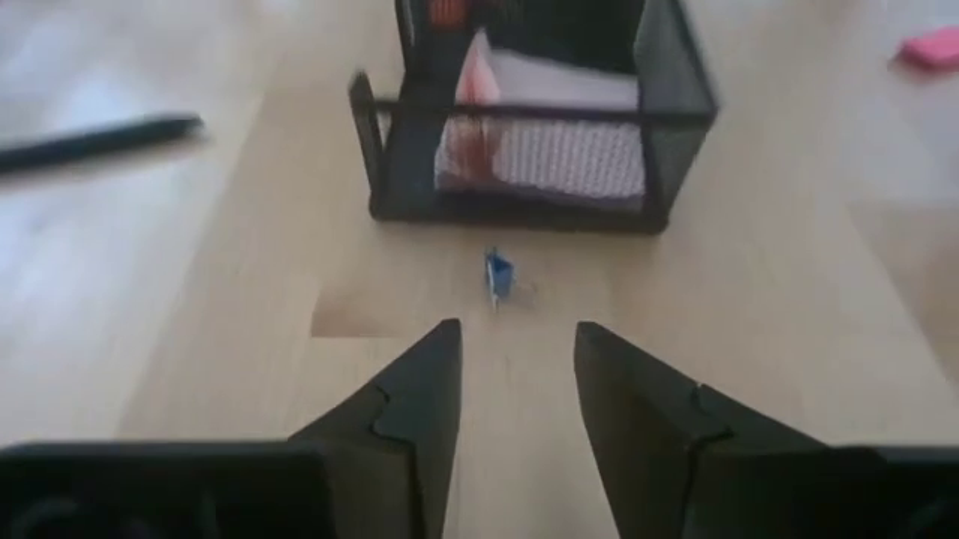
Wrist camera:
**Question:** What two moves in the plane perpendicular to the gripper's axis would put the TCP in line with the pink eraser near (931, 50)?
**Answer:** Right: 202 millimetres / up: 72 millimetres.

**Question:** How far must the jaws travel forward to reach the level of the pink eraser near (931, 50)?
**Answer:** 155 millimetres.

